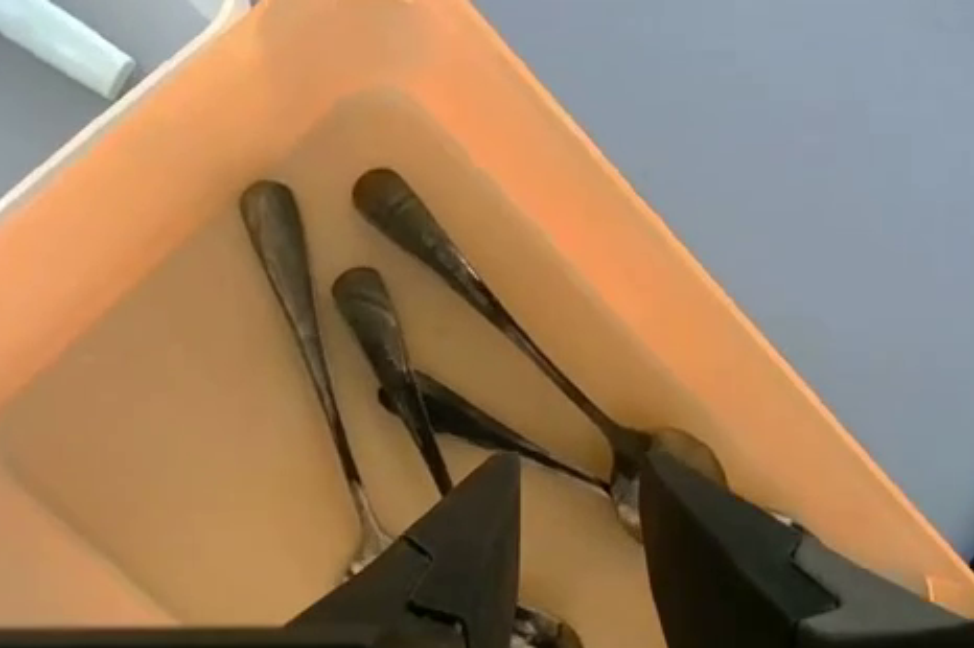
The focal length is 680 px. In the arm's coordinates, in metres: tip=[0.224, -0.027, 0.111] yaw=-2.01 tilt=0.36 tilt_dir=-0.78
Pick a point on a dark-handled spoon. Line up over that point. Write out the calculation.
Dark-handled spoon: pixel (389, 201)
Spot straight below the gripper: (521, 426)
Offset right in the image ≈ -0.043 m
Offset up in the image ≈ 0.070 m
Image right, in the arm's axes = (cos(yaw), sin(yaw)) = (cos(-2.01), sin(-2.01)) = (-0.425, -0.905)
Image up, in the arm's axes = (-sin(yaw), cos(yaw)) = (0.905, -0.425)
Move = offset right · image right + offset up · image up = -0.043 · (-0.425, -0.905) + 0.070 · (0.905, -0.425) = (0.082, 0.009) m
Goal = tip + move = (0.224, -0.027) + (0.082, 0.009) = (0.306, -0.018) m
Length of the move = √(0.082² + 0.009²) = 0.082 m
Already lined up (within 0.02 m)? 0.082 ≥ 0.02, so no
